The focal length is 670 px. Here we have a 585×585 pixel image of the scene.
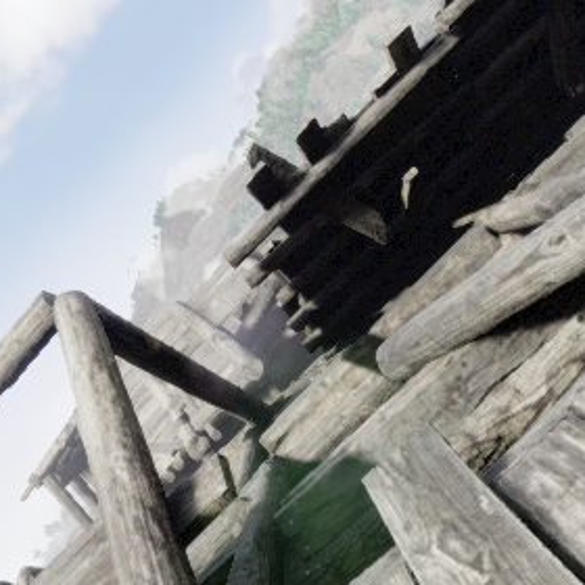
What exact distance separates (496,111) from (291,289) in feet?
13.1

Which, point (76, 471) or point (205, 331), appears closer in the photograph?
point (205, 331)

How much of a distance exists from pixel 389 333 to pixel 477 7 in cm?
444

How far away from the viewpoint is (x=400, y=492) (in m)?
3.51

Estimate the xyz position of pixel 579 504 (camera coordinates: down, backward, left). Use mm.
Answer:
(785, -2812, -1056)

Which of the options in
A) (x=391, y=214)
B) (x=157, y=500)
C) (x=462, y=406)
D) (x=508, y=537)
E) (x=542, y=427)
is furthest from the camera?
(x=391, y=214)

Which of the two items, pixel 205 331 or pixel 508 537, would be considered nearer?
pixel 508 537

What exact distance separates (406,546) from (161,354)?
608 cm

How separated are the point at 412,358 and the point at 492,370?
2.21 feet

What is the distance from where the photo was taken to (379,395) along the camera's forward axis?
9651 mm

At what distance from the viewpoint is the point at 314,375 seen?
10310 millimetres

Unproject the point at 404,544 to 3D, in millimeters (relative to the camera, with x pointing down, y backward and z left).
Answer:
(1112, -3223, -471)

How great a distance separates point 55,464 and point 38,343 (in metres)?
15.0

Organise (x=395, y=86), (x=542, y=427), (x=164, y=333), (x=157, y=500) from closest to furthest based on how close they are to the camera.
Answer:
1. (x=542, y=427)
2. (x=157, y=500)
3. (x=395, y=86)
4. (x=164, y=333)

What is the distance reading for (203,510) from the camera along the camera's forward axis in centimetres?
461

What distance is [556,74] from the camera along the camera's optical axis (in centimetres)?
1012

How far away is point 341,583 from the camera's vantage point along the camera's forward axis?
5600 mm

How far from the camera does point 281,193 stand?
8.55m

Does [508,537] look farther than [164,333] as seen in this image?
No

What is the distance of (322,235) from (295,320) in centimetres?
149

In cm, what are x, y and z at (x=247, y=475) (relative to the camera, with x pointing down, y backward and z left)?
(225, -859, 62)

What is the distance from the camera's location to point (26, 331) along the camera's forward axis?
736 centimetres

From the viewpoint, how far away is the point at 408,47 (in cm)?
828
